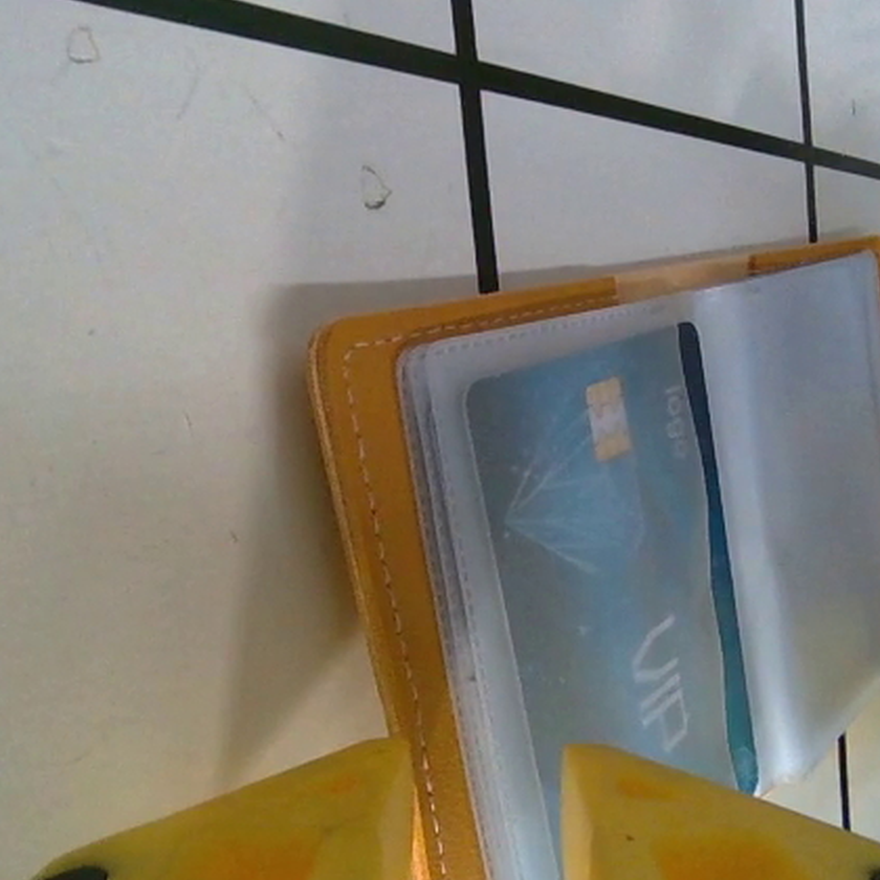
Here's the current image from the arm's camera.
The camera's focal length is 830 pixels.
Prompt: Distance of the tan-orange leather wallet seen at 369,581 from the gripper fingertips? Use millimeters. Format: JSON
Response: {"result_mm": 26}

